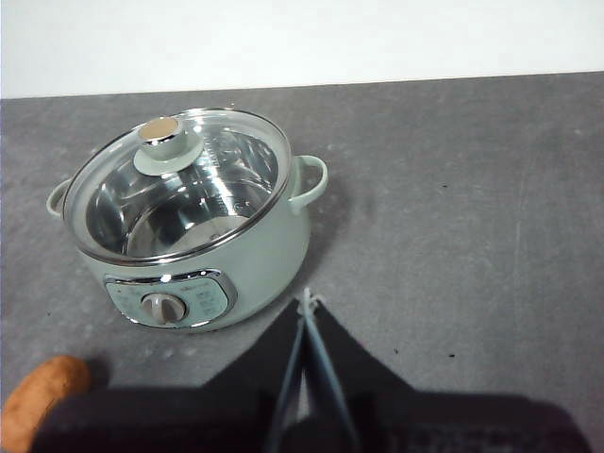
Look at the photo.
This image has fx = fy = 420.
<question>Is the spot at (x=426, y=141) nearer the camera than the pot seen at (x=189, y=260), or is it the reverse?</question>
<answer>Of the spot at (x=426, y=141) and the pot seen at (x=189, y=260), the camera is closer to the pot seen at (x=189, y=260).</answer>
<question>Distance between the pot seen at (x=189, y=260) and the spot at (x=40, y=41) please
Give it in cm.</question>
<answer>The vector from the pot seen at (x=189, y=260) to the spot at (x=40, y=41) has a length of 73.1 cm.</answer>
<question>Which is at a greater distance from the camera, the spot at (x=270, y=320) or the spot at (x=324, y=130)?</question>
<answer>Comparing the spot at (x=324, y=130) and the spot at (x=270, y=320), the more distant object is the spot at (x=324, y=130).</answer>
